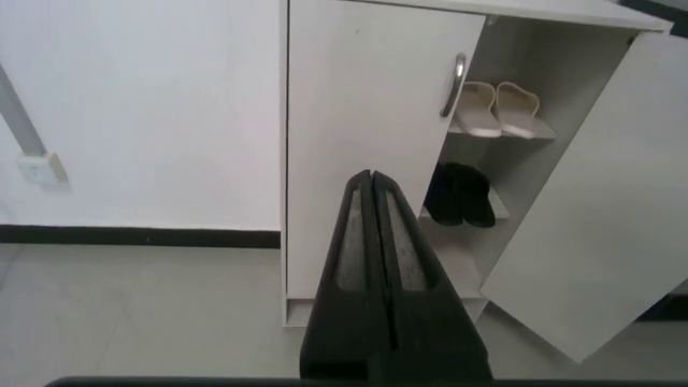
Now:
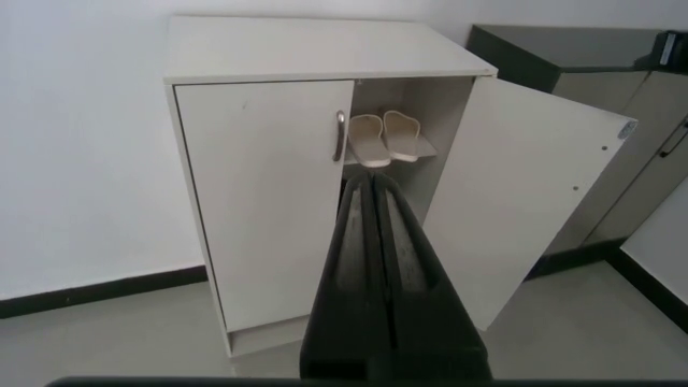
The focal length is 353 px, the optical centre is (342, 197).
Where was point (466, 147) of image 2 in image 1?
[601, 127]
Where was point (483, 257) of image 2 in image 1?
[595, 269]
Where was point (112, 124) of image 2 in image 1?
[214, 66]
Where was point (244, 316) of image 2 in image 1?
[308, 284]
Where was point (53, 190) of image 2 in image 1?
[152, 127]
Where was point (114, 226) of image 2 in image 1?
[199, 173]
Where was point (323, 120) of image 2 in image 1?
[440, 64]
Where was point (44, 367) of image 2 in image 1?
[119, 296]
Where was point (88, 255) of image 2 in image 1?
[171, 199]
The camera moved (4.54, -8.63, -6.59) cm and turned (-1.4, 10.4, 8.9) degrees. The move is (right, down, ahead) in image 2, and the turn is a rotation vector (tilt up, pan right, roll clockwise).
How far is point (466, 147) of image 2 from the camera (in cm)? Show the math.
Same point in image 1: (601, 127)
Lens distortion: small
Corrected for the turn = (601, 127) rotated by (1.4, -10.4, -8.9) degrees = (502, 95)
Shift in y = 95 − 147 = -52 px
Pixels from centre = 95 − 197 = -102 px
Depth = (focal length × move down − pixels from centre × move ahead) / shift = (353 × (-8.63) − (-102) × (-6.59)) / (-52) = (-3046.39 − 672.18) / (-52) = -3718.57 / (-52) = 71.5 cm
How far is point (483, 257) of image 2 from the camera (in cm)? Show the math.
Same point in image 1: (595, 269)
Lens distortion: small
Corrected for the turn = (595, 269) rotated by (1.4, -10.4, -8.9) degrees = (514, 222)
Shift in y = 222 − 257 = -35 px
Pixels from centre = 222 − 197 = 25 px
Depth = (focal length × move down − pixels from centre × move ahead) / shift = (353 × (-8.63) − 25 × (-6.59)) / (-35) = (-3046.39 − (-164.75)) / (-35) = -2881.64 / (-35) = 82.3 cm
